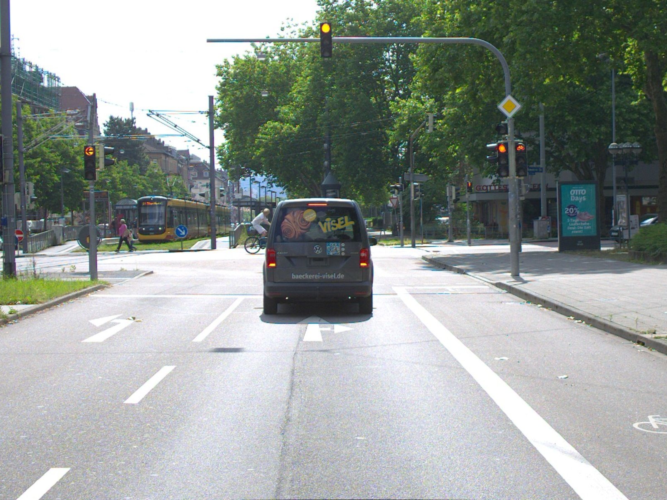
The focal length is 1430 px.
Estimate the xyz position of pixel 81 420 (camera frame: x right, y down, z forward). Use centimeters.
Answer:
(-191, 128, 1084)

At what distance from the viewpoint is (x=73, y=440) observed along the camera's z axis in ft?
32.8

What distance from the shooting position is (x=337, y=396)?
40.4 ft

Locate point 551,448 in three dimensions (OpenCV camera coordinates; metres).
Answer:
(1.46, 1.33, 9.59)

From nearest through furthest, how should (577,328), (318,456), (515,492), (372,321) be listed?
(515,492), (318,456), (577,328), (372,321)

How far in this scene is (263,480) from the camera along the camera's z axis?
8.40 m

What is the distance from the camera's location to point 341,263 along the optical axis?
2201 centimetres

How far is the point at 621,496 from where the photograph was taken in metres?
7.92

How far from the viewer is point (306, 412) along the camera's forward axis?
1124 centimetres

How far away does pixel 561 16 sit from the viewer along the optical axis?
1746 inches

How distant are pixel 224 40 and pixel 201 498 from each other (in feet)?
85.1

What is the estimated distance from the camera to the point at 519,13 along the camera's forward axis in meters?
47.9

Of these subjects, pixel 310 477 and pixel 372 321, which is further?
pixel 372 321

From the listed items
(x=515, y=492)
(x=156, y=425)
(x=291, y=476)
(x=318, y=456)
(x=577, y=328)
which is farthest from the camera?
(x=577, y=328)

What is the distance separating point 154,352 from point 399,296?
39.6 feet

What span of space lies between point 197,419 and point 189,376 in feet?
9.86

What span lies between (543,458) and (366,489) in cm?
161

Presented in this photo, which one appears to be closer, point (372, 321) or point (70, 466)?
point (70, 466)

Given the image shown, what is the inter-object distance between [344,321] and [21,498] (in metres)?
13.6

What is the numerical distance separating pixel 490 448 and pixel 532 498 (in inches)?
69.5

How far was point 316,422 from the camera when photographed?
10785 mm

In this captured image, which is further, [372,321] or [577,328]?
[372,321]

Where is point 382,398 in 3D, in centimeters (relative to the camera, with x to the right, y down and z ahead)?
(42, 125, 1213)
